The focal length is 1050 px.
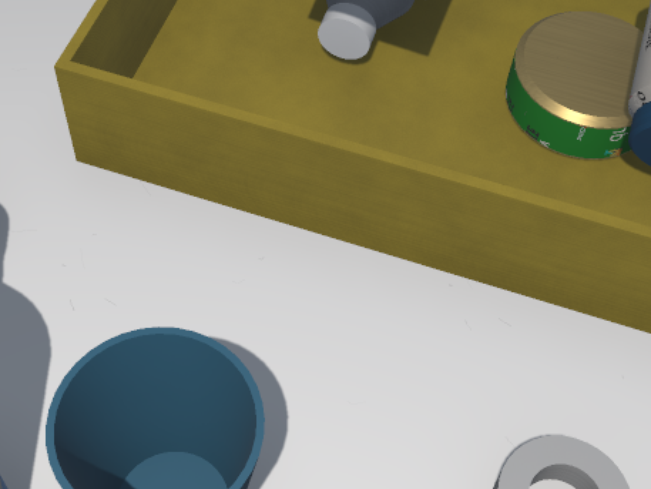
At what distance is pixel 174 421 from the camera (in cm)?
45.4

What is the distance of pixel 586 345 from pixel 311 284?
13.9 cm

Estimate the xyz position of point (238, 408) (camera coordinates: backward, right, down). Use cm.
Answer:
(-41.4, -3.4, 6.5)

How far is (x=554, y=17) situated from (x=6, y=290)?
12.99 inches

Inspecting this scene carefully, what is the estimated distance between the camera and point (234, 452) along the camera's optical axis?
17.29 inches

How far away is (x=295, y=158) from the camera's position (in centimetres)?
50.0

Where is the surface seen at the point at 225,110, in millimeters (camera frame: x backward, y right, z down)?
(-491, -47, -63)

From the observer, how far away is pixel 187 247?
537 mm

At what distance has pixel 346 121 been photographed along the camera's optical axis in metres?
0.584

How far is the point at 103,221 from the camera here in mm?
543

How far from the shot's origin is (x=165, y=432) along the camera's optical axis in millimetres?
460

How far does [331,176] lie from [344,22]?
0.110m

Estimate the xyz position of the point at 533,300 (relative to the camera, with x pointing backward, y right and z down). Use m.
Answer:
(-0.531, 0.105, 0.028)

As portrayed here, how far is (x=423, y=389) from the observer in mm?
501

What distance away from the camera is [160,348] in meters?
0.412
